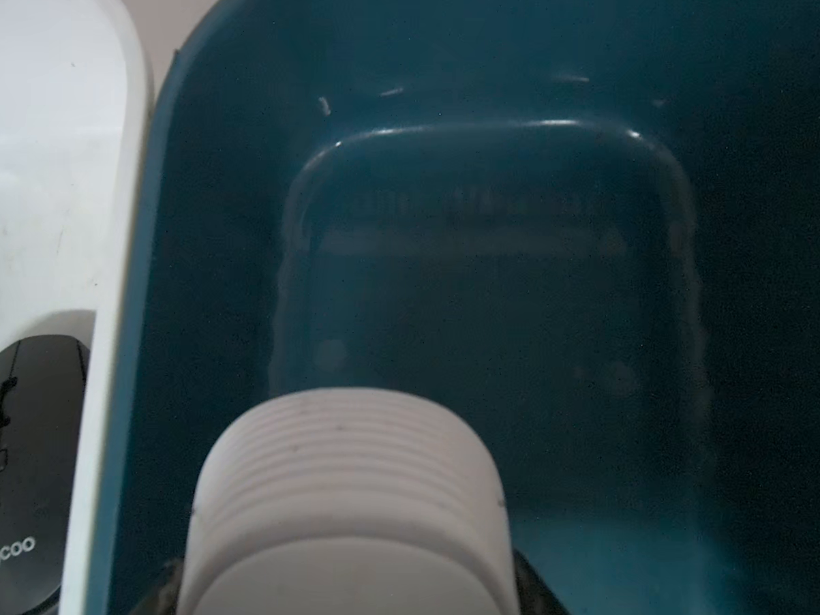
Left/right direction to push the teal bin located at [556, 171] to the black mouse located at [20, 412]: left.
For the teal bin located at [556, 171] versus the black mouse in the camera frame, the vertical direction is up.
